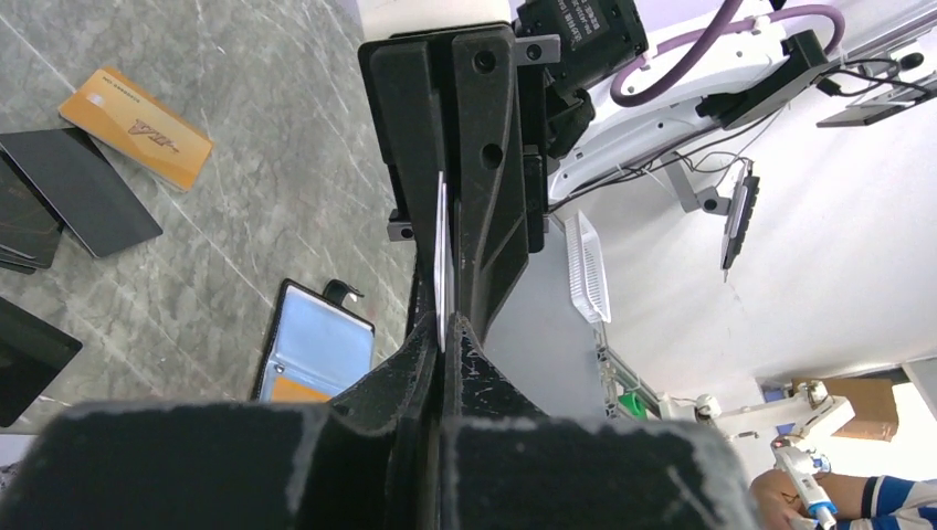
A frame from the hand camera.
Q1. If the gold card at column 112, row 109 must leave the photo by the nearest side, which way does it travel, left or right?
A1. Left

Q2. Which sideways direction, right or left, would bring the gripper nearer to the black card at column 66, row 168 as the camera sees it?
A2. Left

